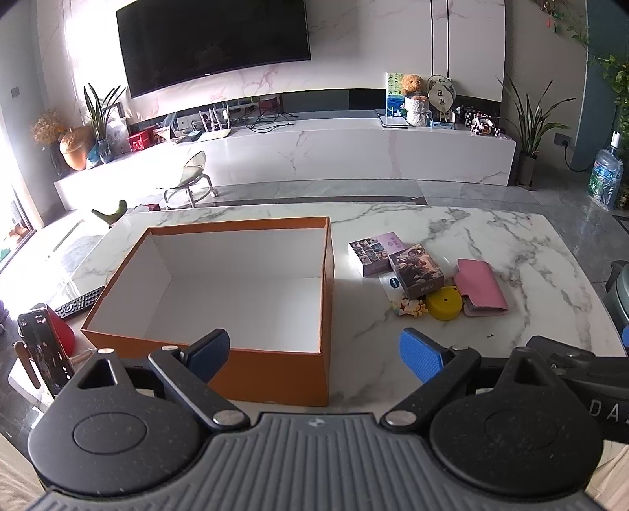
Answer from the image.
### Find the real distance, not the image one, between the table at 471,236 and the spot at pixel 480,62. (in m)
1.50 metres

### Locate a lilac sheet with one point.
I'd need a view that shows the lilac sheet, and this one doesn't.

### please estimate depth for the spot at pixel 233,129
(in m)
1.59 metres

